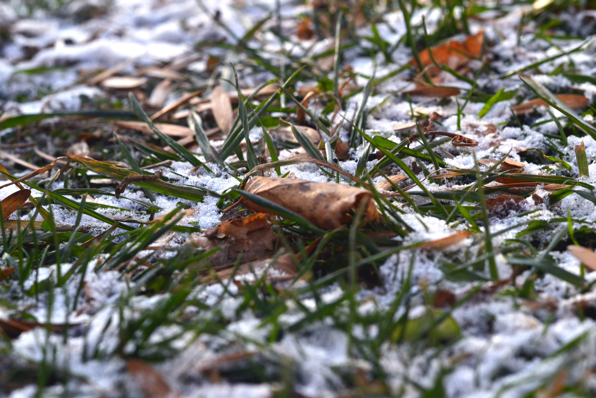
Judging by eye, the blade of grass tip near 486,224 is 27.7 centimetres from the camera.
As the crow flies, pixel 548,286 to the small twig near 453,135 is 11.7 centimetres.
Of the two, the brown leaf fragment near 313,199 and pixel 543,127, the one nearest the camera is the brown leaf fragment near 313,199.
The small twig near 453,135 has a depth from the camera of 36.5 centimetres.
Seen from the camera, pixel 108,340 lies at a depth of 26.1 centimetres.
Measured point to point, the brown leaf fragment near 313,199 and the blade of grass tip near 486,224 are 8.1 centimetres apart.
Pixel 548,286 is at a depth of 27.9 centimetres.
The depth of pixel 576,286 is 27.2 centimetres.
